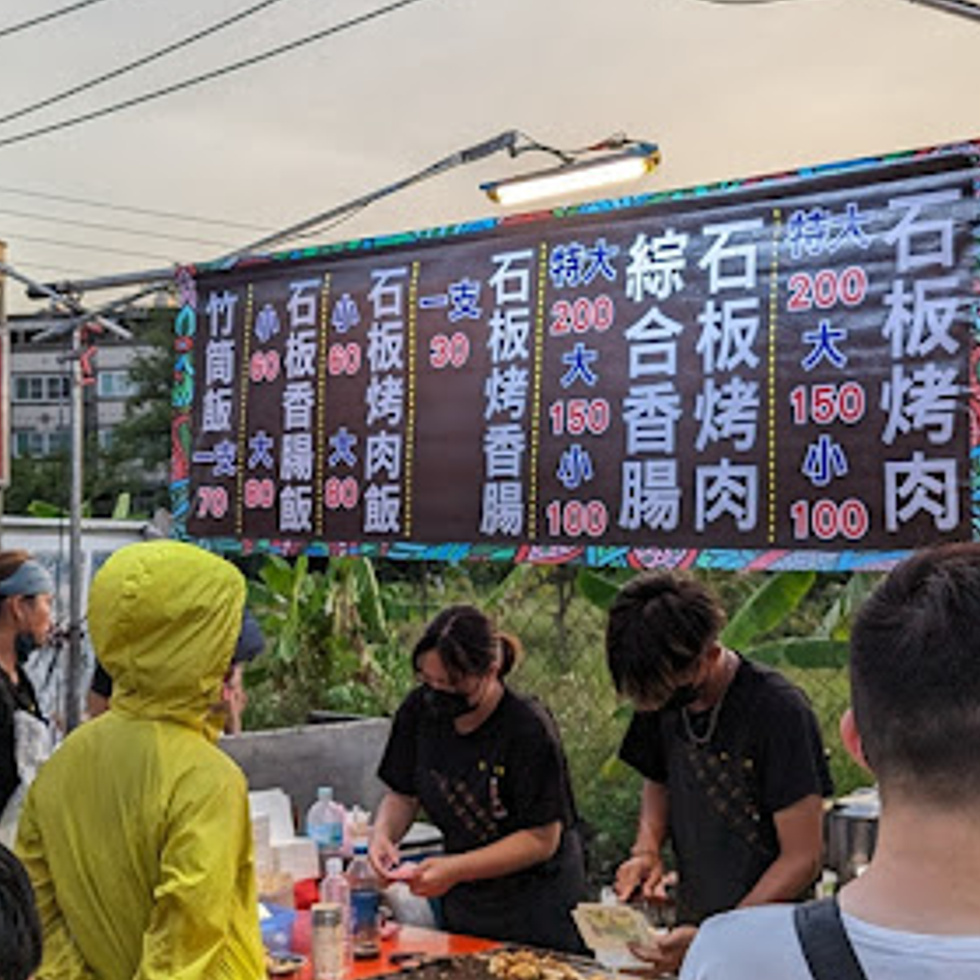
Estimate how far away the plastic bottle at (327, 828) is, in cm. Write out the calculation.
Opposite edges: (325, 786), (325, 861)
Real size ≈ 27.5 cm
Size in pixels = 861 - 786 = 75 px
Focal length ≈ 1430 px
Distance = focal length * real size / size in pixels = 1430 * 27.5 / 75 = 524.3 cm
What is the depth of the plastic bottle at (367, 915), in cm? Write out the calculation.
Opposite edges: (362, 858), (367, 959)
Real size ≈ 31.7 cm
Size in pixels = sqrt((367 - 362)^2 + (959 - 858)^2) = 101 px
Distance = focal length * real size / size in pixels = 1430 * 31.7 / 101 = 448.8 cm
